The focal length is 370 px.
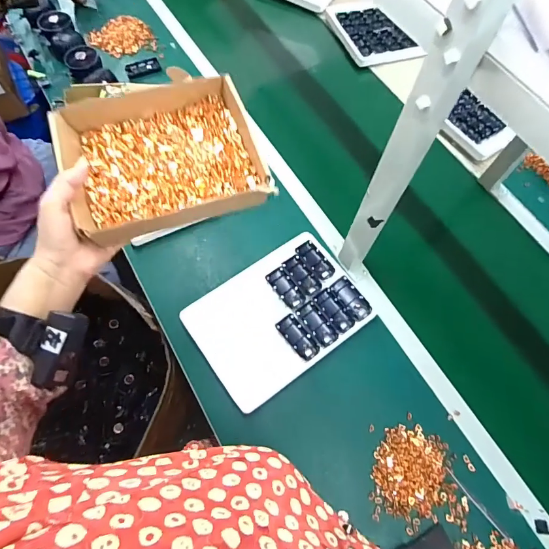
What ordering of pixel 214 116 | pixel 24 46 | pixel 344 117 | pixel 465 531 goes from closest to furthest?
1. pixel 214 116
2. pixel 465 531
3. pixel 344 117
4. pixel 24 46

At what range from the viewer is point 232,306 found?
2.432 feet

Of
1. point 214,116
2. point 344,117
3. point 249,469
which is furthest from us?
point 344,117

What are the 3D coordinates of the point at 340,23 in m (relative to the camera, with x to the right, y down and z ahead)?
(0.199, -0.759, 1.110)

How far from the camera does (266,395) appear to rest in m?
0.698

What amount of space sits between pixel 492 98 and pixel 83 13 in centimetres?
125.9

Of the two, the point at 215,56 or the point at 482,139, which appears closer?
the point at 482,139

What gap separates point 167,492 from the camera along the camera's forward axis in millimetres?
261

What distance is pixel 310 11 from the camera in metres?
1.166

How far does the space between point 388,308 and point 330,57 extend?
0.789 meters

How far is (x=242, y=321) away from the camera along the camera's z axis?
0.738m

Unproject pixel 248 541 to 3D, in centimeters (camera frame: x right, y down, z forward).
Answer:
(-1.7, 17.8, 24.5)

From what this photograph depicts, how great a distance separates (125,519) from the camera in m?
0.223

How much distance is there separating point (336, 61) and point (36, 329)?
108.7cm

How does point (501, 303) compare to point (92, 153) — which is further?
point (501, 303)

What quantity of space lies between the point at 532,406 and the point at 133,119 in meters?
0.987

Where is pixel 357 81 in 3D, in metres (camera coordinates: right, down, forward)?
(0.240, -0.556, 1.057)

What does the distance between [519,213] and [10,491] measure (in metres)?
1.067

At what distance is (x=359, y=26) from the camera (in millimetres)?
1087

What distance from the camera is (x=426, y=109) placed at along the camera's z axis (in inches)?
16.84

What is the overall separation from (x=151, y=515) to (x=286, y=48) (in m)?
1.212

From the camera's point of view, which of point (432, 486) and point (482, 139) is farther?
point (482, 139)

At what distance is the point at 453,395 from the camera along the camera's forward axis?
2.380 ft
